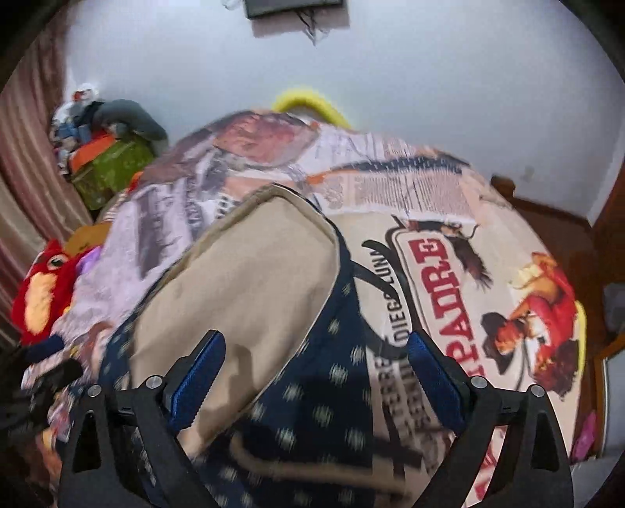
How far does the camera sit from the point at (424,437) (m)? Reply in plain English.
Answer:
In camera coordinates, the point at (424,437) has a depth of 0.118 m.
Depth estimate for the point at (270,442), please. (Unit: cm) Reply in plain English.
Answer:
The camera sees the point at (270,442) at a depth of 10.4 cm.
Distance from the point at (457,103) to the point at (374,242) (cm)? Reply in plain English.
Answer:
Between the point at (374,242) and the point at (457,103), the distance is 110.4 cm.
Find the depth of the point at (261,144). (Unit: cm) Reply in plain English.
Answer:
From the viewpoint of this photo, the point at (261,144) is 35.8 cm away.
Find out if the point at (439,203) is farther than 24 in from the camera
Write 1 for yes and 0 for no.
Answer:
0
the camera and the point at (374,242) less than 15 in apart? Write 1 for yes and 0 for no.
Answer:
1
